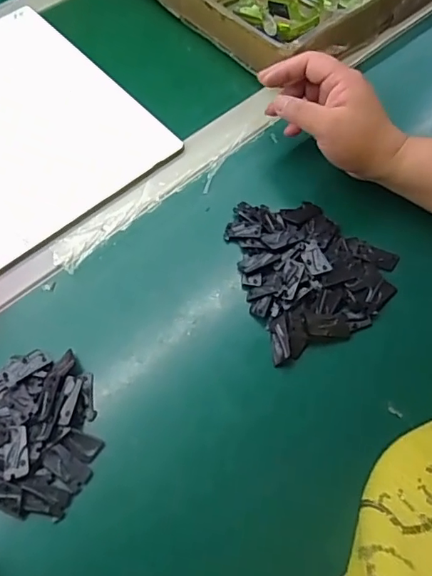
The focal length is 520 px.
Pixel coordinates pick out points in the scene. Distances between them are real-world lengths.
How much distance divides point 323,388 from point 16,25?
1.780ft

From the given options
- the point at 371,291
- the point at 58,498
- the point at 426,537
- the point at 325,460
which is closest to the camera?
the point at 426,537

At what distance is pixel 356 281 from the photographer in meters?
0.418

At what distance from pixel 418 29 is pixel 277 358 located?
1.365ft

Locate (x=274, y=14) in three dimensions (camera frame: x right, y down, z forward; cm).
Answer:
(6.7, -30.7, 54.2)

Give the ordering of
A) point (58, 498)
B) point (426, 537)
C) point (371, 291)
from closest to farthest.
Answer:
point (426, 537) → point (58, 498) → point (371, 291)

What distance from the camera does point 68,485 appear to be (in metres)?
0.377

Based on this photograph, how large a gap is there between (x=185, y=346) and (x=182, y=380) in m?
0.035

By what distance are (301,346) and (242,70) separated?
0.320 m

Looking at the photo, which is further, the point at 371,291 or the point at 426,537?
the point at 371,291

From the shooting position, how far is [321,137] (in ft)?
1.338

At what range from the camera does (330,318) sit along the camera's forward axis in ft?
1.328

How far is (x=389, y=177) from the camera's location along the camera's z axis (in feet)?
1.391

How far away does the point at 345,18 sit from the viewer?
1.628 feet

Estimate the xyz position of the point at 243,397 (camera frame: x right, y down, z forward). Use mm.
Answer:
(30, 108, 561)

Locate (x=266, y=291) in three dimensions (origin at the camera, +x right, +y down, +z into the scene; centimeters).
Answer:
(4.1, 0.1, 41.9)

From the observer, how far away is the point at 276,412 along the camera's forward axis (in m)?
0.557

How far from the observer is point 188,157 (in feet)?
1.628

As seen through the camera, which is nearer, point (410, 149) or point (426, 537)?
point (426, 537)

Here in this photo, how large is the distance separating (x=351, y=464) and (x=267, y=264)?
0.235m

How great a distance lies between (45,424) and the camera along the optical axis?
0.386 metres

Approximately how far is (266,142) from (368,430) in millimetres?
301

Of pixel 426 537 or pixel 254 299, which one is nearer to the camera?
pixel 426 537
